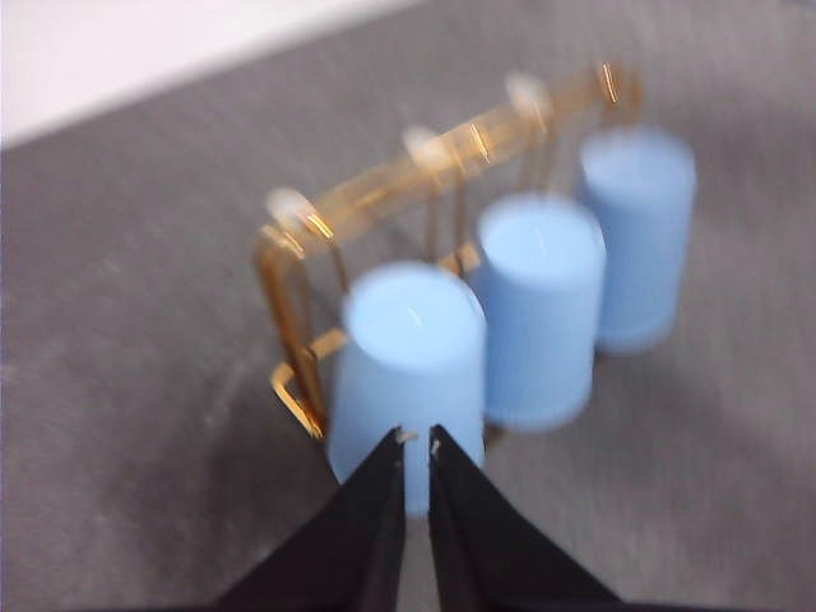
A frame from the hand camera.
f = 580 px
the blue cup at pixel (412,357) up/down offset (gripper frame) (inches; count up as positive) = -1.0
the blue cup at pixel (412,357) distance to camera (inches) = 8.8
